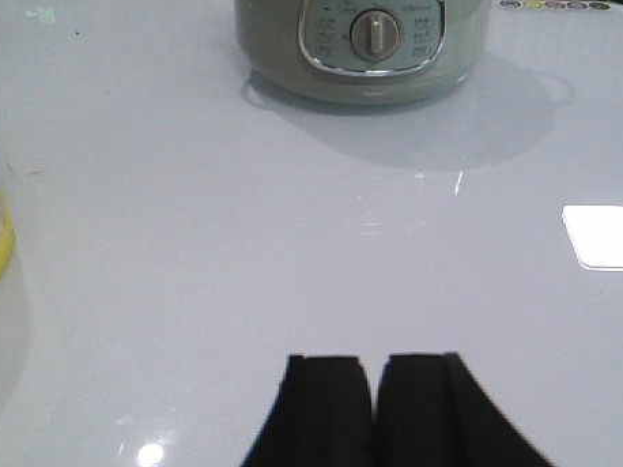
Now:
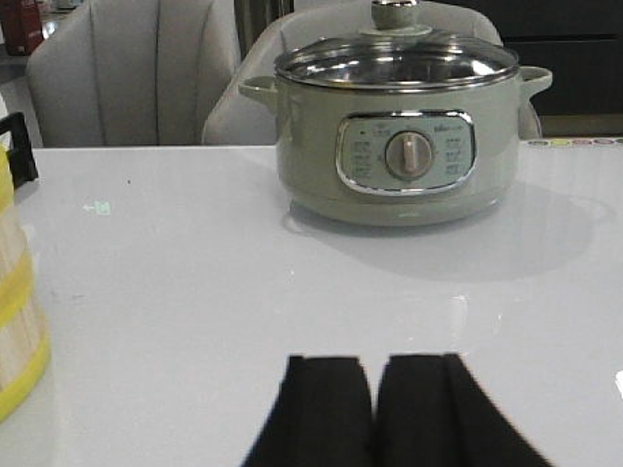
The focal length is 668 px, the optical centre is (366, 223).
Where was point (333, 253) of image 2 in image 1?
[296, 132]
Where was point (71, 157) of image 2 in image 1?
out of view
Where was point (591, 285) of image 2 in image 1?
[545, 176]
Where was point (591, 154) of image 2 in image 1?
[562, 20]
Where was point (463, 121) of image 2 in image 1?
[433, 0]
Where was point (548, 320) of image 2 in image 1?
[501, 215]
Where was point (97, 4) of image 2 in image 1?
out of view
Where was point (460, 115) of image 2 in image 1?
out of view
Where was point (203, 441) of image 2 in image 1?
[172, 334]
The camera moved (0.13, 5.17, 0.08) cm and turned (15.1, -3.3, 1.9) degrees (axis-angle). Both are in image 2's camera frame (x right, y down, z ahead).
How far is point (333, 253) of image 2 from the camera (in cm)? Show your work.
In image 1: (296, 132)
Lens distortion: small
Corrected for the turn = (296, 132) rotated by (-15.1, 3.3, -1.9) degrees = (335, 311)
Parallax in y = 311 − 253 = 58 px
Pixels from centre = 311 − 223 = 88 px
Depth = (focal length × move down − pixels from centre × move ahead) ÷ parallax = (668 × 5.17 − 88 × 0.08) ÷ 58 = (3453.56 − 7.04) ÷ 58 = 3446.52 ÷ 58 = 59.4 cm
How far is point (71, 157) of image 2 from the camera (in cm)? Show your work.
In image 1: out of view, so can't triangulate
Depth by eye ≈ 86.4 cm
